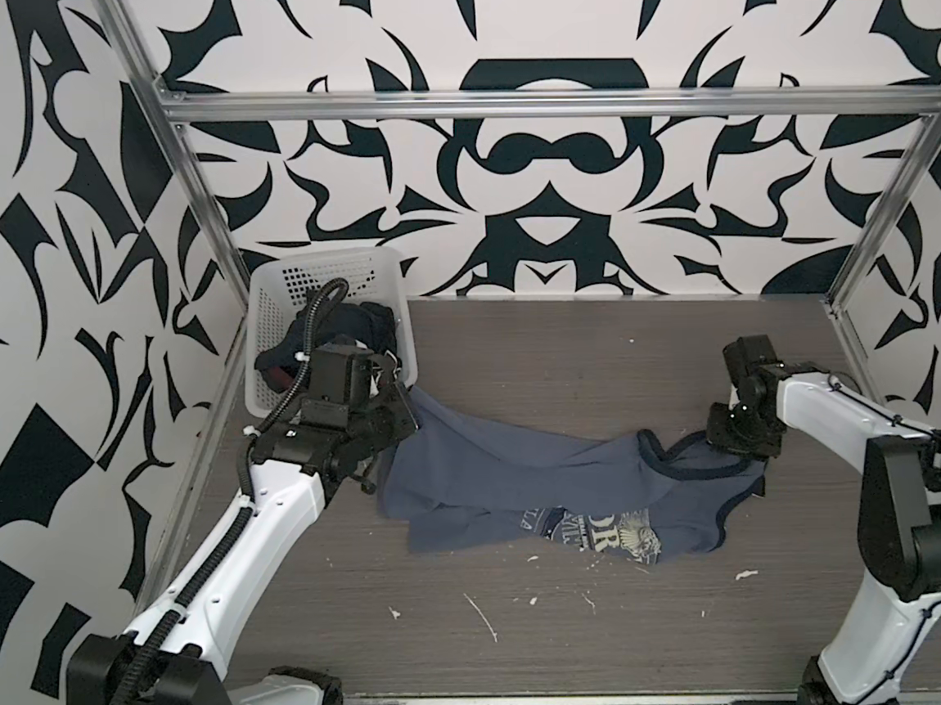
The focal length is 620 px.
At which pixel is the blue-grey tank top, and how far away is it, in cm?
(452, 478), 90.0 cm
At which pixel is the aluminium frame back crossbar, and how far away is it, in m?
(171, 107), 0.945 m
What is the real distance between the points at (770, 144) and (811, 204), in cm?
16.4
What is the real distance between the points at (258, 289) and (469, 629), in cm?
69.7
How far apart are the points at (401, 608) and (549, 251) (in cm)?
68.2
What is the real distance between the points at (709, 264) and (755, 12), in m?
0.480
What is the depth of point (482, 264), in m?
1.224
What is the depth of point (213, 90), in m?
0.960
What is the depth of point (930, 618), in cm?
55.3
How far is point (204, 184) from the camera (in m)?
1.064
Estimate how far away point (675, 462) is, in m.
0.970
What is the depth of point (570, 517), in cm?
91.8
